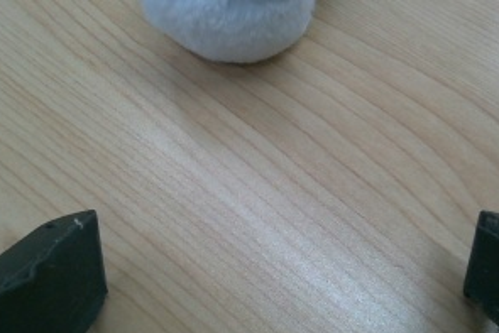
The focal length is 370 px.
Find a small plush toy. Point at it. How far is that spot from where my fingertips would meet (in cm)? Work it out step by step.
Where the fingertips would meet: pixel (280, 223), depth ~ 11.2 cm
Small plush toy: pixel (237, 31), depth ~ 10.7 cm
Ahead = object depth - fingertip depth = 10.7 - 11.2 = -0.5 cm
Right of the fingertips ~ -1.3 cm
Down from the fingertips ~ -5.7 cm
Distance = sqrt(ahead**2 + right**2 + down**2) = sqrt((-0.5)**2 + (-1.3)**2 + (-5.7)**2) = 5.9 cm
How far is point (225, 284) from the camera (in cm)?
9.8
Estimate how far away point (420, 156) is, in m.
0.116
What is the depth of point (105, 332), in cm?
9.3
